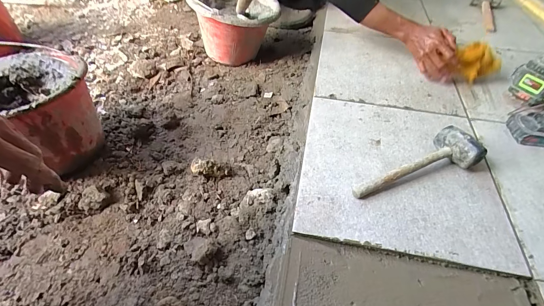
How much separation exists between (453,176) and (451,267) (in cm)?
20.3

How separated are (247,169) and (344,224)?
0.272m

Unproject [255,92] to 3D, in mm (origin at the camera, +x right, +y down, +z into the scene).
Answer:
(-50, -188, 863)

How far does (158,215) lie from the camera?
1.970 ft

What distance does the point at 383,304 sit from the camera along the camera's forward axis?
429 millimetres

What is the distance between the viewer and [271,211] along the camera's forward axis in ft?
1.860

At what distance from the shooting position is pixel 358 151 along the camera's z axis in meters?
0.628

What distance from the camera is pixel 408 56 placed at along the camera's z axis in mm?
889

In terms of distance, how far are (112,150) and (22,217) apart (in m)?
0.228

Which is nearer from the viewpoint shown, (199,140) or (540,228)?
(540,228)

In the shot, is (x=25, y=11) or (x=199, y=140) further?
(x=25, y=11)

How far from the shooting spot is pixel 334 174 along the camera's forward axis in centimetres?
58.6

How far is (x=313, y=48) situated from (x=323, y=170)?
59.9cm

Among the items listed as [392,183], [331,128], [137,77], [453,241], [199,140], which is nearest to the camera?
[453,241]

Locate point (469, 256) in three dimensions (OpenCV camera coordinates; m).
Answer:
(0.341, 0.179, 0.475)

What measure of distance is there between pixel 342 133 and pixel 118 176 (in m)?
0.542

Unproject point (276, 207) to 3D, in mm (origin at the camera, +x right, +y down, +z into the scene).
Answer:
(9, 112, 566)

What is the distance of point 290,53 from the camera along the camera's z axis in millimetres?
1066

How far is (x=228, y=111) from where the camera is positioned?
822 mm

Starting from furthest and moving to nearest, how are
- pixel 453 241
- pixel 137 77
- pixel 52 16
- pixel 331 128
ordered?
pixel 52 16 > pixel 137 77 > pixel 331 128 > pixel 453 241

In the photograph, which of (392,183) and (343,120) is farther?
(343,120)

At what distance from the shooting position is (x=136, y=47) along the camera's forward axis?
1.041 metres

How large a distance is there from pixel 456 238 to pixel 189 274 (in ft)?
1.600
